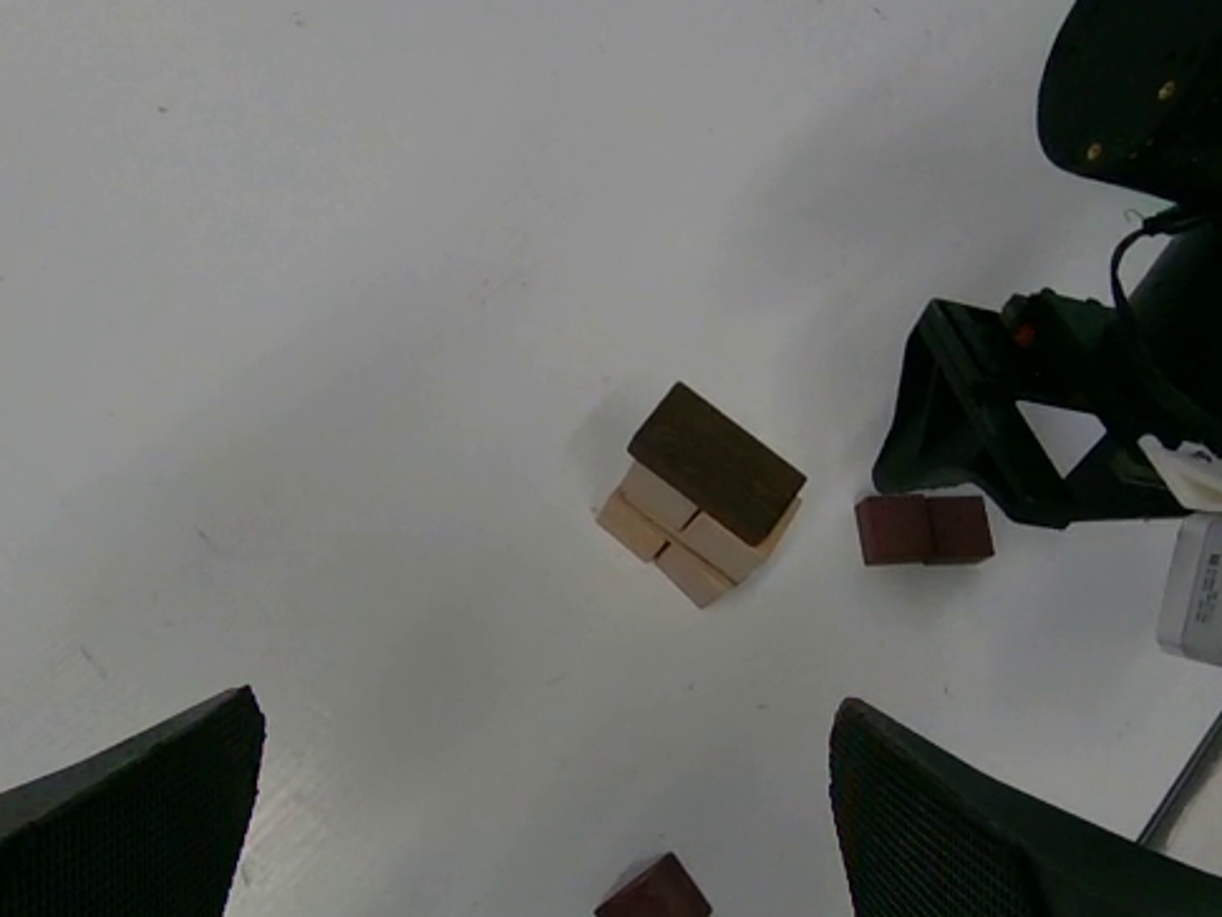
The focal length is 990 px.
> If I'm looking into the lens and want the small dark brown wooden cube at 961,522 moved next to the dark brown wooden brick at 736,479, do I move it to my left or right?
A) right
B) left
A) right
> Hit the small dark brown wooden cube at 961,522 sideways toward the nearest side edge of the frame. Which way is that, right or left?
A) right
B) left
A) right
